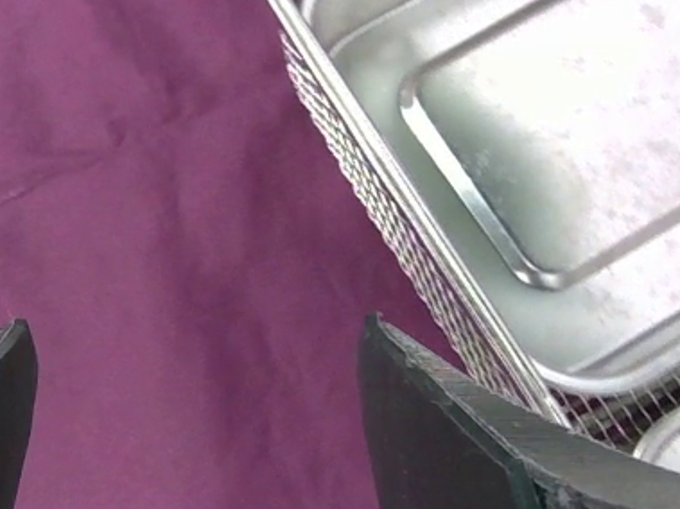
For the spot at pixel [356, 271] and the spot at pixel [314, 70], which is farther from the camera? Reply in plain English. The spot at pixel [356, 271], by depth.
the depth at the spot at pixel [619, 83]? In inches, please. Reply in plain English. Roughly 11.7 inches from the viewpoint.
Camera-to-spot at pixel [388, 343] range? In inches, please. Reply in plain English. 5.2 inches from the camera.
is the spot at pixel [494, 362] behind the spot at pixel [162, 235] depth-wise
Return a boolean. false
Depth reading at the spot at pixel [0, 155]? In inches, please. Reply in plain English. 11.0 inches or so.
